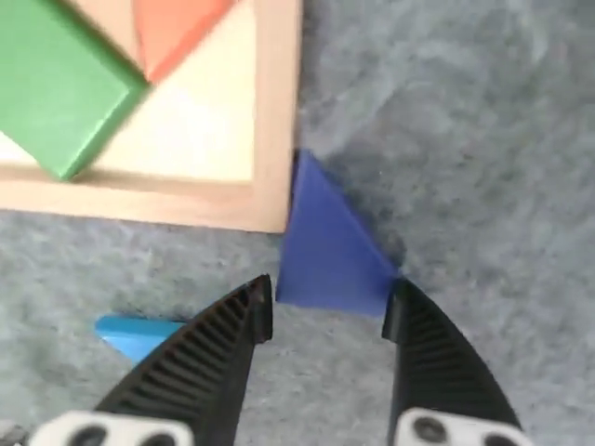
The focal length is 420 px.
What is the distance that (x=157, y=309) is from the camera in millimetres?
141

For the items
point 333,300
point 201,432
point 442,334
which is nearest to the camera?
point 201,432

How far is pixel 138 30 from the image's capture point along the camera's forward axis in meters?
0.10

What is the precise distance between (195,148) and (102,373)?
0.10m

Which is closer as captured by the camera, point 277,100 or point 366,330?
point 277,100

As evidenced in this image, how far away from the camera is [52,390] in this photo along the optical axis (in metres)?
0.16

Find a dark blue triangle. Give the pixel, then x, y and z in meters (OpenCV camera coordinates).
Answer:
[325, 245], at (0.009, 0.008, 0.119)

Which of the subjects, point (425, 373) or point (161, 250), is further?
point (161, 250)

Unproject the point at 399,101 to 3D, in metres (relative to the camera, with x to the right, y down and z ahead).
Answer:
(0.027, -0.030, 0.109)

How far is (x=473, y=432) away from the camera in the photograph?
0.237 feet

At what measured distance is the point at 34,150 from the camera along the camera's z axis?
0.11 meters

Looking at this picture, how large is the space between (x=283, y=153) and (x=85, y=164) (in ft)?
0.18

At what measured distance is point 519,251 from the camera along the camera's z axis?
0.12 metres

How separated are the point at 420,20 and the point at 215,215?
0.233 feet

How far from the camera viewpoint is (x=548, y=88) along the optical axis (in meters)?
0.10

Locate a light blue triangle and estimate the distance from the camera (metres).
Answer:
(135, 335), 0.136 metres

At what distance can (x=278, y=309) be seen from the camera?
0.455 feet

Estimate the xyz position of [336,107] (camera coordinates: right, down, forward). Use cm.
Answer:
(1.1, -2.9, 11.0)

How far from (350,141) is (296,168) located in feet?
0.05
